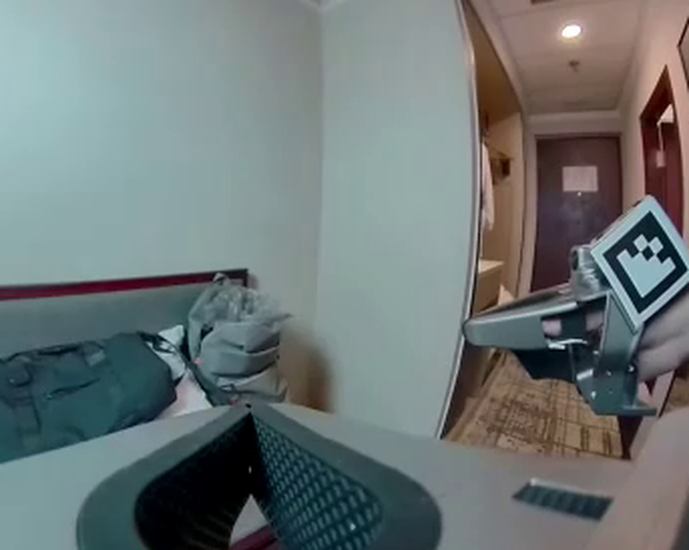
Q: Find which of pixel (139, 466) and pixel (189, 328) lies farther from the camera.
A: pixel (189, 328)
Q: hey which is further back, pixel (505, 159) or pixel (483, 27)
A: pixel (505, 159)
Q: Tell me the distance from the camera to pixel (318, 406). I need it in m.
A: about 1.54 m
Q: Out of pixel (9, 11) and pixel (380, 169), which is closer in?
A: pixel (9, 11)
